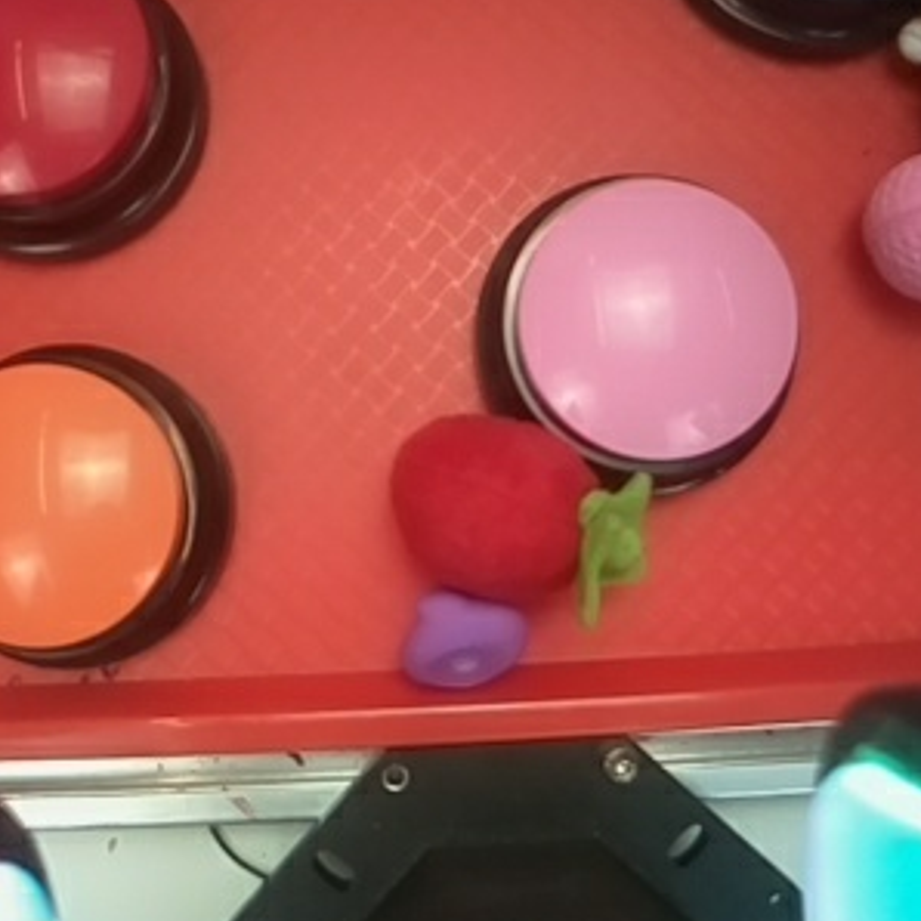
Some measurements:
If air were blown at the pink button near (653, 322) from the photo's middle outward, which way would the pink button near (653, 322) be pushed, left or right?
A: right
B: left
A: right

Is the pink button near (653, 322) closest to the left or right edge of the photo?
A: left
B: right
B: right

